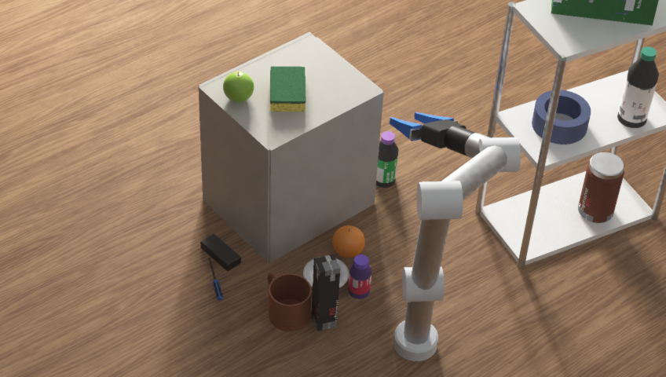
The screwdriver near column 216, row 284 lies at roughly 2.9 m from the camera.
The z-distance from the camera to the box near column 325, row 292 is 2.8 m.
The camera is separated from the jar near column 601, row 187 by 3.0 m.
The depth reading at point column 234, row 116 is 2.8 m.
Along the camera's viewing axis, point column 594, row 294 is 3.0 m out.
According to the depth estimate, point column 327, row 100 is 2.9 m from the camera.
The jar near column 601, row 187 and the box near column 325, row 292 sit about 0.7 m from each other.
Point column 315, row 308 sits 2.8 m from the camera.
